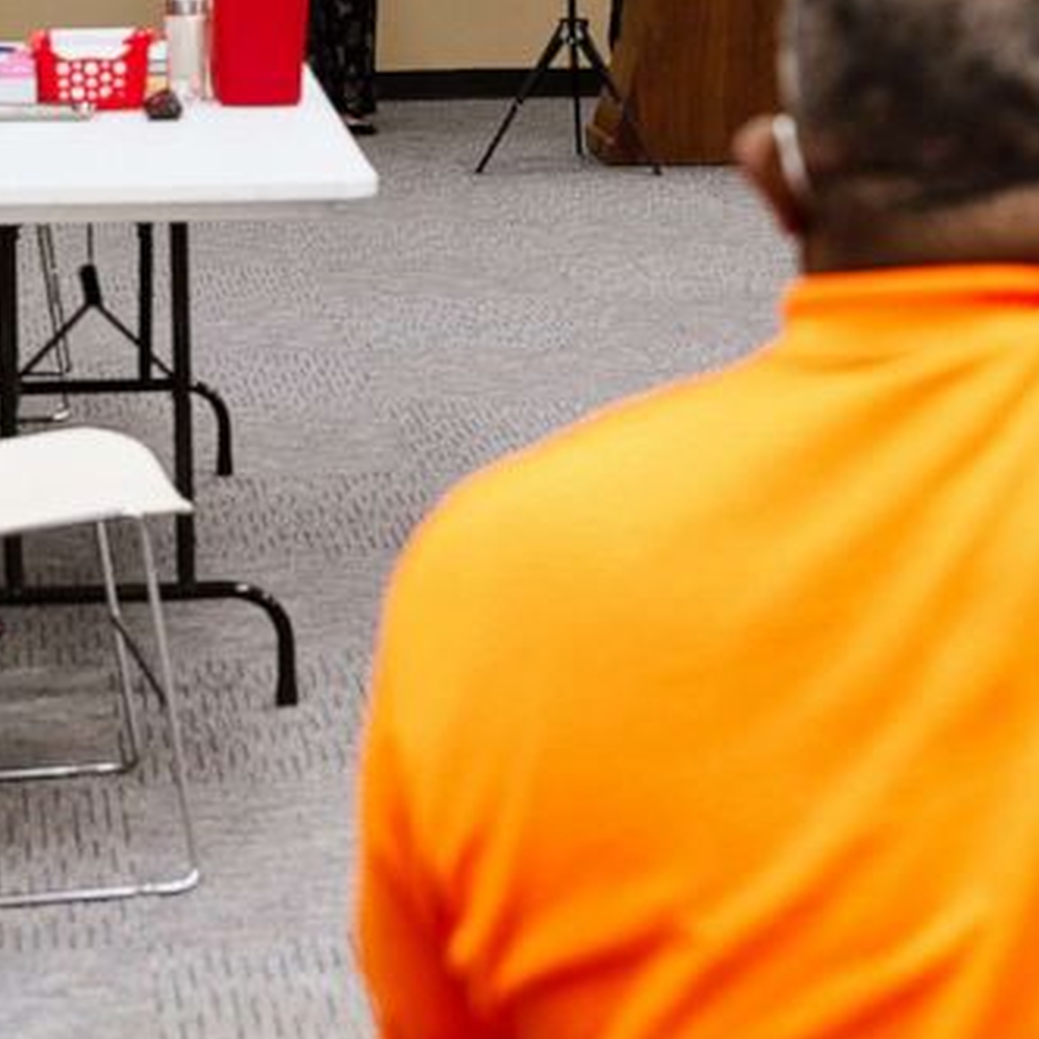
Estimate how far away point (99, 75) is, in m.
4.352
